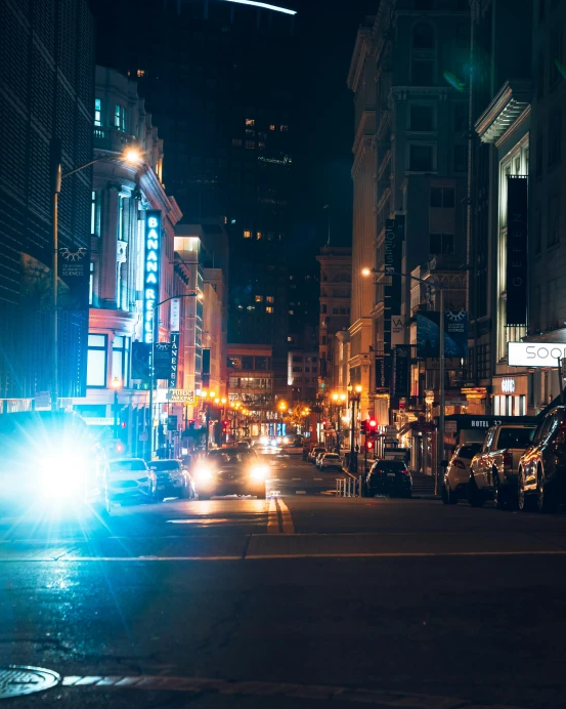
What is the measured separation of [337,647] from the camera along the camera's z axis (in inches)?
327

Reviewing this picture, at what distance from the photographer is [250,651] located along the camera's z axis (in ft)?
26.9

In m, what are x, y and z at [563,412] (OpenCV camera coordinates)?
(5.21, 1.07, 19.90)

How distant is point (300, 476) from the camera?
72.6 meters

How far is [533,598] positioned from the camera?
10.1 meters

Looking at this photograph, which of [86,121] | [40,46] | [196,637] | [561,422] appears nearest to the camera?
[196,637]

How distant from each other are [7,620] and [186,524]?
10.2 metres

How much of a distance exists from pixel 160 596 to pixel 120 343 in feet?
217

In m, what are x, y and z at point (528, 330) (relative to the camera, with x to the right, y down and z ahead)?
(12.33, -1.21, 53.73)

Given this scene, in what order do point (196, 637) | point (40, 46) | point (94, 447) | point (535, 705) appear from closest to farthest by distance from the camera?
point (535, 705), point (196, 637), point (94, 447), point (40, 46)

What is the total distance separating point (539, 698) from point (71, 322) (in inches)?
1962

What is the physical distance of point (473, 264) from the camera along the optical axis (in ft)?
224

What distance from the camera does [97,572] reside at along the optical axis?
12305mm

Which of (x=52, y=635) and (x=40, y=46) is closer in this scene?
(x=52, y=635)

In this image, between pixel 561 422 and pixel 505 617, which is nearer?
pixel 505 617

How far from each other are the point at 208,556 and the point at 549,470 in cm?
889

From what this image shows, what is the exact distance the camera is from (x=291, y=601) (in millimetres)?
10246

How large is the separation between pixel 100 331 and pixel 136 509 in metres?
47.2

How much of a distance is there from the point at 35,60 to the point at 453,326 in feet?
76.5

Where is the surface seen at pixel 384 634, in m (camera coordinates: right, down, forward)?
(0.83, 2.29, 8.75)

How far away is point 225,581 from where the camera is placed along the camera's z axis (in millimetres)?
11471

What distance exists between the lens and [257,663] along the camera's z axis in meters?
7.82

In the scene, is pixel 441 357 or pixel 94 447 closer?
pixel 94 447
